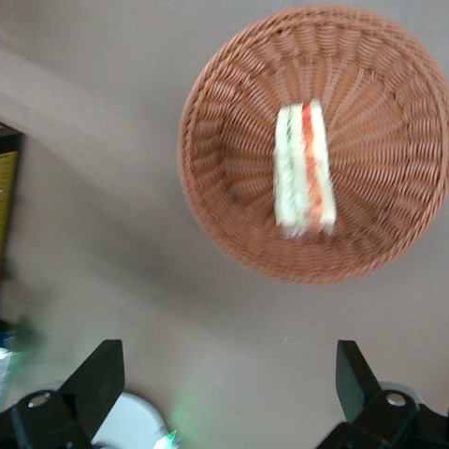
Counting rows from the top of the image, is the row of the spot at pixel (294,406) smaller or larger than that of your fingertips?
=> Larger.
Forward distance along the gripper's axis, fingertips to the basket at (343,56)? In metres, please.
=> 0.257 metres.
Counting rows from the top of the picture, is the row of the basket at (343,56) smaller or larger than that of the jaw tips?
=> Smaller.
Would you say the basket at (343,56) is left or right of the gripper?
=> Right.
